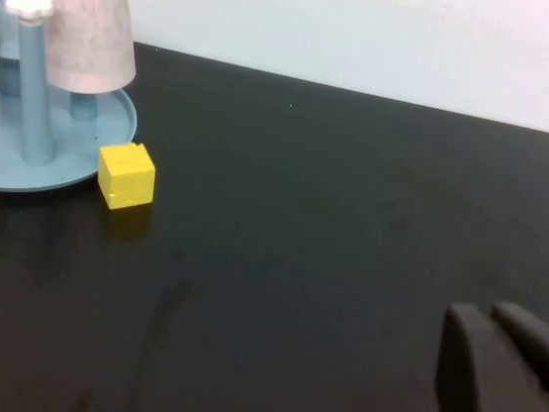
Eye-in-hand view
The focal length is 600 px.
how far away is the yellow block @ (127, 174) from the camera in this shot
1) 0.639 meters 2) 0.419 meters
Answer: 2)
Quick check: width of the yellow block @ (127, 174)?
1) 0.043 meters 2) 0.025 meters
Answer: 1)
